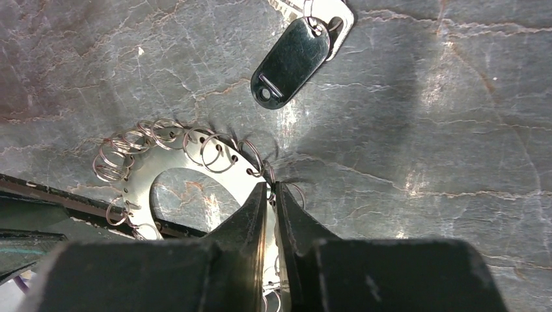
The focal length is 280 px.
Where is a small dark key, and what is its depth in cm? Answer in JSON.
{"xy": [297, 54], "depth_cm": 12.5}
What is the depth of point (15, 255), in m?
0.163
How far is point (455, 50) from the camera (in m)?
0.107
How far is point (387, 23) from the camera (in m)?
0.111
